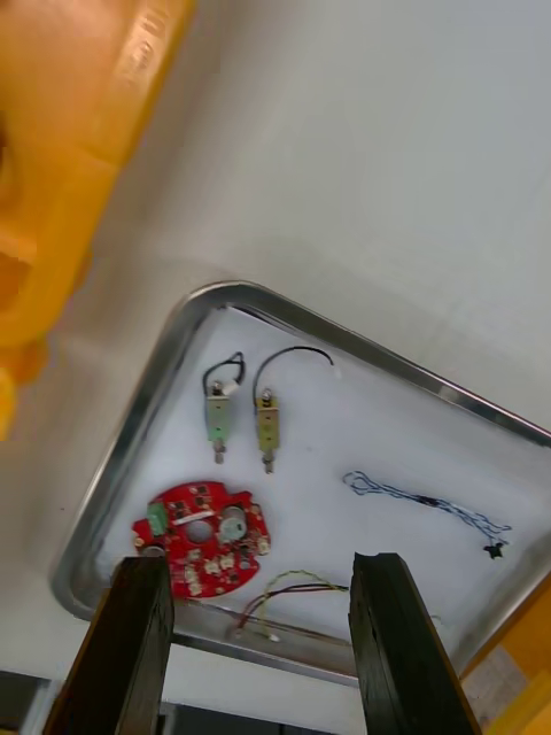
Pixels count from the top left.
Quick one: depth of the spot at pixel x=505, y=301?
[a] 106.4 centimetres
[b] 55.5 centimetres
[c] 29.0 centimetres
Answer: [c] 29.0 centimetres
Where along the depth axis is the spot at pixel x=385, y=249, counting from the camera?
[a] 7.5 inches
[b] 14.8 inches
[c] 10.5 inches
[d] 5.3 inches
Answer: [c] 10.5 inches
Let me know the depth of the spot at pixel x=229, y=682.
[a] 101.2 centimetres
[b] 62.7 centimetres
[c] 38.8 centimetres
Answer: [c] 38.8 centimetres
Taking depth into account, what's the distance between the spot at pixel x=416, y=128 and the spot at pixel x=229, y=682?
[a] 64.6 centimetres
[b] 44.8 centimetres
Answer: [b] 44.8 centimetres
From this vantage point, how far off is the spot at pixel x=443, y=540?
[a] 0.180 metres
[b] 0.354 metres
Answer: [b] 0.354 metres
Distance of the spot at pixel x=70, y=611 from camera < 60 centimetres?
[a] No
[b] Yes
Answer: [b] Yes
